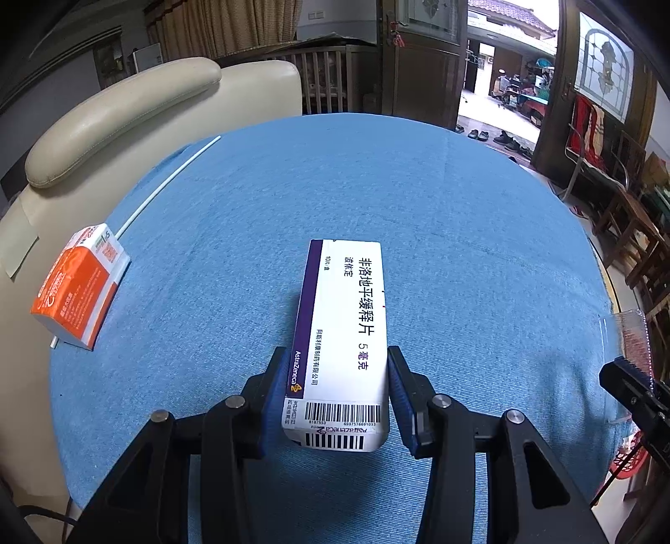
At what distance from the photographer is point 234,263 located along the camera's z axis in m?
0.245

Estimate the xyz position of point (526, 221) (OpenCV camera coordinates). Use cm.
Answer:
(26.7, -8.9, 27.4)

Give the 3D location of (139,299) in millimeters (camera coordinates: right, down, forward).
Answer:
(-211, 14, 222)

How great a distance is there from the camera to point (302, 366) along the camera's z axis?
0.111m

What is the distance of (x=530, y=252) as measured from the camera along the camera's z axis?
238 millimetres

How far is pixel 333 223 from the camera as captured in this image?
274mm

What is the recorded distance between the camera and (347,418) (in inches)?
3.83

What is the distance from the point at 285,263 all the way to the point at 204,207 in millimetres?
175

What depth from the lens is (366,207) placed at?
29.0 cm

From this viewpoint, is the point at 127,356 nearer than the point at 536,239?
Yes

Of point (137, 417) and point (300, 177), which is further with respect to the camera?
point (300, 177)

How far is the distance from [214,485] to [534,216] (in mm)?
431

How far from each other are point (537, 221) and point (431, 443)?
364 millimetres

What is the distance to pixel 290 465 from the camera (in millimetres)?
135

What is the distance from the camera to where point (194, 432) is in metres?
0.063

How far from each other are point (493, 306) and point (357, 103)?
6.716 feet

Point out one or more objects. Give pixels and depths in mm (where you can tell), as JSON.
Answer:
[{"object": "clear tray", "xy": [626, 339]}, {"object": "blue tablecloth", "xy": [419, 218], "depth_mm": 276}, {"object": "thin white stick", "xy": [165, 183], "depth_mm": 382}, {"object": "cream leather chair", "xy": [105, 121]}]

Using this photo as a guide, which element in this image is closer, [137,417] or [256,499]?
[256,499]
